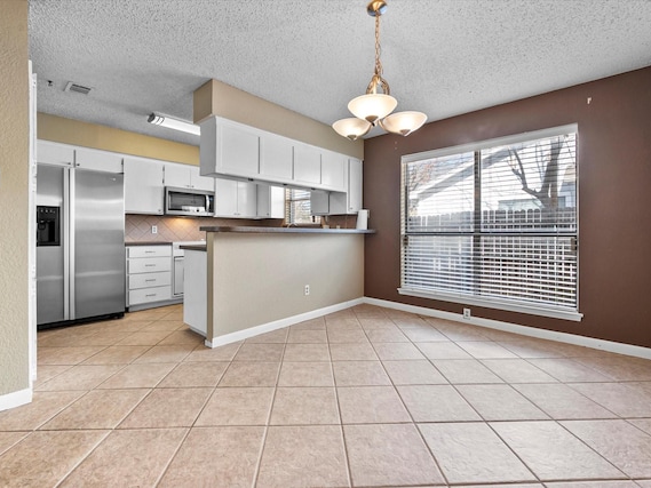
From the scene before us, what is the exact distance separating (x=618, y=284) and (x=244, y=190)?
4981 millimetres

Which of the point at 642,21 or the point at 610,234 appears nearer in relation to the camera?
the point at 642,21

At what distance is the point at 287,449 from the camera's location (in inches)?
58.2

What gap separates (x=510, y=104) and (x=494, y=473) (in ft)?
11.2

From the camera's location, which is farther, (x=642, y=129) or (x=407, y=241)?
(x=407, y=241)

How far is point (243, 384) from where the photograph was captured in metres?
2.12

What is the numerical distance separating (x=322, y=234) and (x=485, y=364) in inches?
85.9

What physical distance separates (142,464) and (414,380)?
65.7 inches

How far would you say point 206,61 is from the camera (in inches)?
102

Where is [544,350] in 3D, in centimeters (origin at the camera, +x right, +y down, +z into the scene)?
(194, 95, 282)

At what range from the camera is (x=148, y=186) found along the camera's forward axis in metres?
4.42

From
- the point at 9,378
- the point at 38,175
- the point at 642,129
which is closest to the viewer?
the point at 9,378

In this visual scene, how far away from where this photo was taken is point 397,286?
4279 millimetres

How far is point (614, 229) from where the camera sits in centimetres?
279

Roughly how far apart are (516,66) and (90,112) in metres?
4.47

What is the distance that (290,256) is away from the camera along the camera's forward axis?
3.51m

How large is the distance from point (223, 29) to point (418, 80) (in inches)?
68.4

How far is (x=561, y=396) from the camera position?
2009mm

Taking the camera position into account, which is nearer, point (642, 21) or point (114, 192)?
point (642, 21)

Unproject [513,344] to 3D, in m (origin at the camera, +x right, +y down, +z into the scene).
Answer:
(1.75, 0.94, 2.96)

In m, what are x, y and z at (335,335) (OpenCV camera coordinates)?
(0.10, 0.93, 3.17)

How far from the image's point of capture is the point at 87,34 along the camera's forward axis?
225 centimetres

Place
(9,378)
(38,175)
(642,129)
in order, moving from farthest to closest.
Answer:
(38,175) → (642,129) → (9,378)
